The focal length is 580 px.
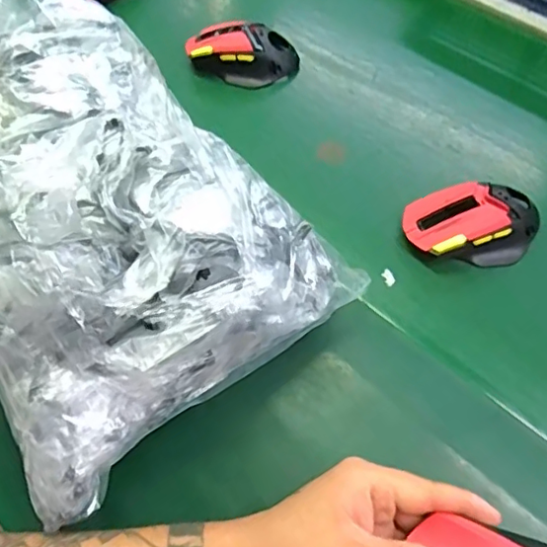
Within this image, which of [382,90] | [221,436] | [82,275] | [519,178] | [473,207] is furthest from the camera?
[382,90]

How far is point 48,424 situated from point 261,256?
163mm

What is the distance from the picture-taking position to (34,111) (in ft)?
1.23

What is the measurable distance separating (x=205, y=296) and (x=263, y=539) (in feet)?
0.47

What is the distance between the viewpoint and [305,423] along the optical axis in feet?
1.39

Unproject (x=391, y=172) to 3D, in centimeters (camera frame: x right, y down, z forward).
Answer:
(11.0, -9.4, 53.7)

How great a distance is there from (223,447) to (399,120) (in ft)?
1.15

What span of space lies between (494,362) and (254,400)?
7.29 inches

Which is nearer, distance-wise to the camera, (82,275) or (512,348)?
(82,275)

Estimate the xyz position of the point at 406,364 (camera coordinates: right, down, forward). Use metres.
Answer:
(0.102, 0.070, 0.443)

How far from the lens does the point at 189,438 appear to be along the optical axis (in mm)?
435

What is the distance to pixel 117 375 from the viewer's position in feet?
1.15

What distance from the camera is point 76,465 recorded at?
1.117 feet

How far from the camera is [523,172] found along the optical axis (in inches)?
21.29

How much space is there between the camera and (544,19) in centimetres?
63.3

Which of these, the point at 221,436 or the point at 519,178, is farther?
the point at 519,178

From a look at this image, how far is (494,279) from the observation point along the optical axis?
0.48 m

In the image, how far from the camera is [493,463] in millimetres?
403

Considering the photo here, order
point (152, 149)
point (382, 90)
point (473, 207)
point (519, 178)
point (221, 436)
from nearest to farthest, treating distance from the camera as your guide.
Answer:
point (152, 149)
point (221, 436)
point (473, 207)
point (519, 178)
point (382, 90)

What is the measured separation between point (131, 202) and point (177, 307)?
3.12 inches

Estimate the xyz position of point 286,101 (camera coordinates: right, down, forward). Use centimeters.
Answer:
(1.4, -17.7, 59.5)

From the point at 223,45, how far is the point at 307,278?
312 millimetres

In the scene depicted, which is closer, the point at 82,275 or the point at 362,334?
the point at 82,275
